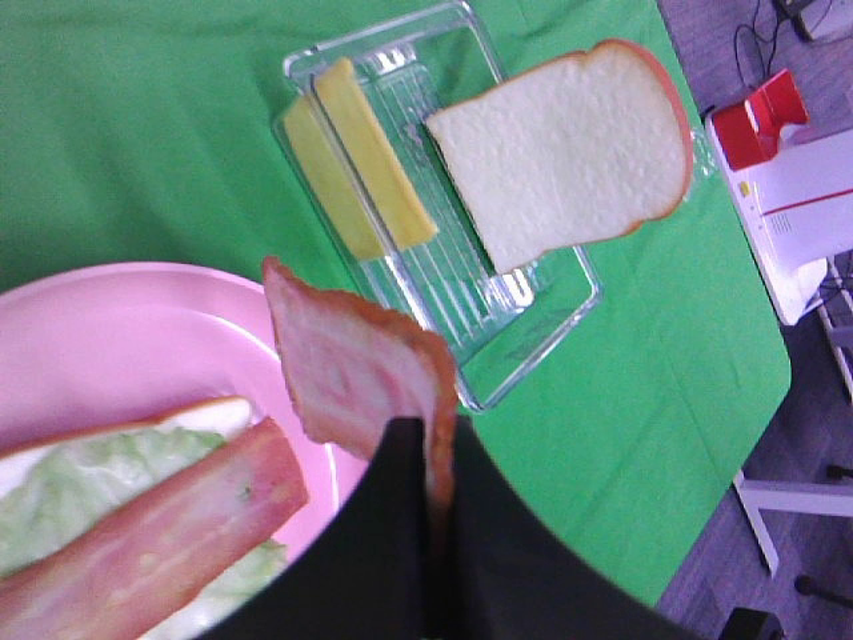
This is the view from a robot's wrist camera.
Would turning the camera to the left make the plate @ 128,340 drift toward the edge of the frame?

no

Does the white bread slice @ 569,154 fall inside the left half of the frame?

no

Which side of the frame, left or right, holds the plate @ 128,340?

left

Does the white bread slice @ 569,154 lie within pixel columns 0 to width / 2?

no

